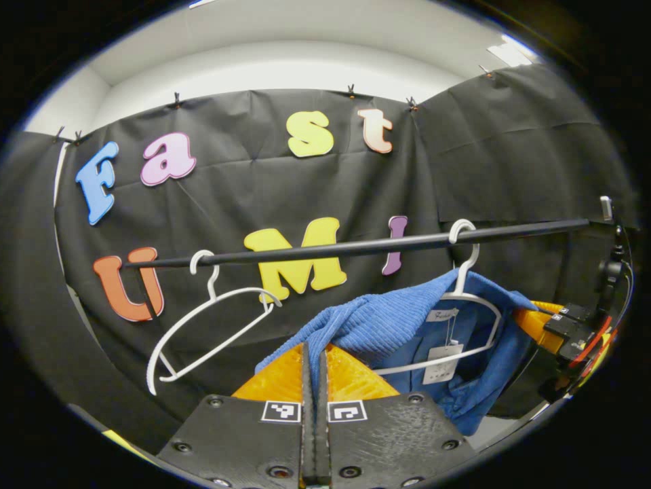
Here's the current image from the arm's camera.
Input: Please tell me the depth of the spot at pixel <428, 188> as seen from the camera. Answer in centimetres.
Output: Approximately 88.9 centimetres.
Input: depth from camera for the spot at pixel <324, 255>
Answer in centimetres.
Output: 23.4 centimetres from the camera.
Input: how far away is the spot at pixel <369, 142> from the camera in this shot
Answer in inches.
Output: Roughly 31.2 inches.
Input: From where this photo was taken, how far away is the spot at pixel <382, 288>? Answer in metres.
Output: Estimated at 0.869 metres.
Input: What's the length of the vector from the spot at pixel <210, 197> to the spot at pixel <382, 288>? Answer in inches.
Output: approx 30.0 inches
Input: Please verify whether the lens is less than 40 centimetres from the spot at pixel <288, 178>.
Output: No
